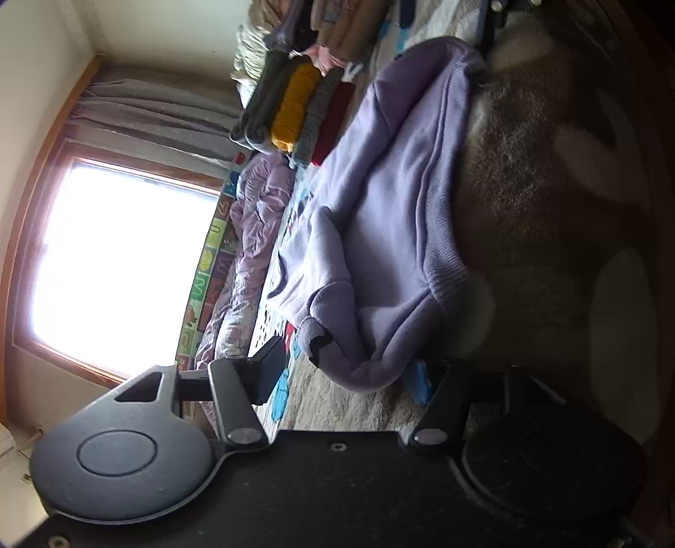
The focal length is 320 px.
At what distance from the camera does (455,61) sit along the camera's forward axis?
0.163 meters

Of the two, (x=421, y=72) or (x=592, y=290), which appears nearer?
(x=592, y=290)

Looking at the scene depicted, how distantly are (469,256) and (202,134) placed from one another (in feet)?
7.001

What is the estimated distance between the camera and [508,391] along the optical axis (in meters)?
0.071

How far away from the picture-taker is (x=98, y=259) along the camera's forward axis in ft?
5.479

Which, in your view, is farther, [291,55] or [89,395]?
[89,395]

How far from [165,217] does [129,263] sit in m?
0.391

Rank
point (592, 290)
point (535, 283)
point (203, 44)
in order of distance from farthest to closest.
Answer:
point (203, 44)
point (535, 283)
point (592, 290)

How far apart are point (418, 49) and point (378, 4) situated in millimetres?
434

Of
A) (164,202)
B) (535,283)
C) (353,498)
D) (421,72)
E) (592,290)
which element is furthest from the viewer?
(164,202)

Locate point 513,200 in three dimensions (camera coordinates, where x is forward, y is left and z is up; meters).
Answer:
(0.115, -0.073, 0.030)

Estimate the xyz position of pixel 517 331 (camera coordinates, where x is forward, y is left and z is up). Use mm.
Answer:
(102, -66, -22)

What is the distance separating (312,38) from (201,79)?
184.5cm

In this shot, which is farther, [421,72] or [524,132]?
[421,72]

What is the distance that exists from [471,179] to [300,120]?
1.719 ft

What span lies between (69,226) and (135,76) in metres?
1.213

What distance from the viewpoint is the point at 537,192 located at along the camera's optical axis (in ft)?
0.350

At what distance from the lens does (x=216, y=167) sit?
186.7 centimetres

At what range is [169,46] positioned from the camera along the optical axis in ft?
4.823

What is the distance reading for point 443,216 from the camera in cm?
14.0

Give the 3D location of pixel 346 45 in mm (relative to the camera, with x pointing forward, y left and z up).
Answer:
(504, -16, 445)

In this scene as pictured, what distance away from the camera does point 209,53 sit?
1571 mm

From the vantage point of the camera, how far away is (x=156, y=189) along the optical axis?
1845 mm
